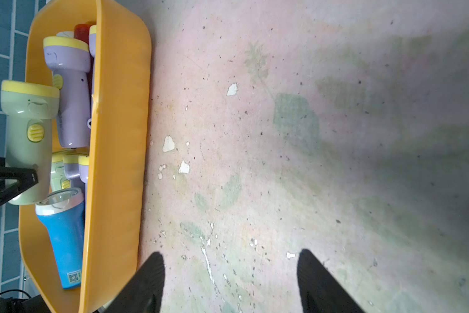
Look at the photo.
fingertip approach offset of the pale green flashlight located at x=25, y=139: 13 centimetres.
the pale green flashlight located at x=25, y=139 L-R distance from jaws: 21 centimetres left.
